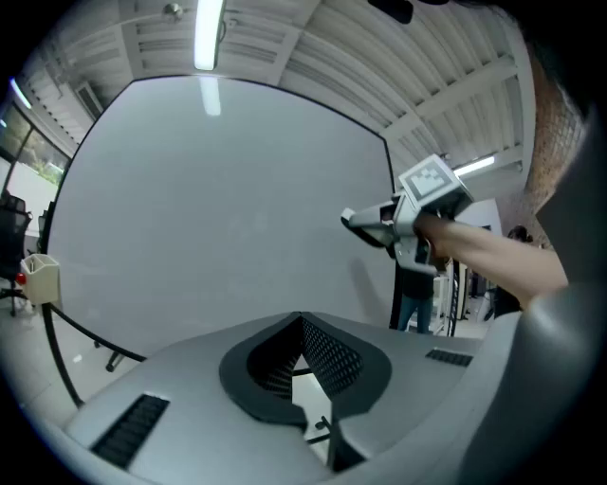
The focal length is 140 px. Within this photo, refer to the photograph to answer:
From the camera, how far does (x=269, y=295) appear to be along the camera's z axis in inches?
11.48

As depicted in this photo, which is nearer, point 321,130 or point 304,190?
point 304,190

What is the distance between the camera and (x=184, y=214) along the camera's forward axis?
0.247m

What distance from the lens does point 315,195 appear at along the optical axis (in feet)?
1.167

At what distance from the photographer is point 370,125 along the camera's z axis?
57.84 inches

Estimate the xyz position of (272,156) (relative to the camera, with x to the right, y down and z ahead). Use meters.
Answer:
(-0.079, -0.218, 0.328)

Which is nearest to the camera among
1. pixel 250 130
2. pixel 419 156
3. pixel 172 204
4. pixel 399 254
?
pixel 399 254

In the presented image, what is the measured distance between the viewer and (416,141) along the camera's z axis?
1483mm

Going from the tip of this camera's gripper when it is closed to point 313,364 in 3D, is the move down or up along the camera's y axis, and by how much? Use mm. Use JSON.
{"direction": "down", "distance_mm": 33}

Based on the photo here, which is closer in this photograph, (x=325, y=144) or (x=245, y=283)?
(x=245, y=283)

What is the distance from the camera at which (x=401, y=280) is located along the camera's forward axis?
426 millimetres

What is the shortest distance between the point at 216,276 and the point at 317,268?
22.2cm

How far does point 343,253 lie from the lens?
36.6 centimetres

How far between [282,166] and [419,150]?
8.359 feet

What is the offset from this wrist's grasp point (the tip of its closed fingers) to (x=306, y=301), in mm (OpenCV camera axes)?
(-1, 86, 208)

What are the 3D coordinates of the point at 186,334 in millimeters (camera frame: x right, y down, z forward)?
(-249, 197, 220)

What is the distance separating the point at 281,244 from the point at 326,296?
0.169 m

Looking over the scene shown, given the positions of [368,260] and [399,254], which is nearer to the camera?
[399,254]

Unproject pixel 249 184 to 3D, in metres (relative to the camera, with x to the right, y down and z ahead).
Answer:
(-0.123, -0.132, 0.302)

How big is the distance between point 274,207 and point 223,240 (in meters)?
0.131

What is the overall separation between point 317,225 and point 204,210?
0.258 meters

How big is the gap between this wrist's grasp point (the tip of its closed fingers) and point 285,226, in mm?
233

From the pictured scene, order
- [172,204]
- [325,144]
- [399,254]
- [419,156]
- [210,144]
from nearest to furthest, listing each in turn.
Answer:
[399,254] < [172,204] < [210,144] < [325,144] < [419,156]

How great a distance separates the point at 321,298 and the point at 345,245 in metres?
0.151

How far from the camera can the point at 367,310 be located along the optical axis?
377 millimetres

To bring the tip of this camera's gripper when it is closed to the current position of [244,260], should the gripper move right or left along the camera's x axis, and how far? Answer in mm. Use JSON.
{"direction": "left", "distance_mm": 131}

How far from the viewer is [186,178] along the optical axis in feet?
0.828
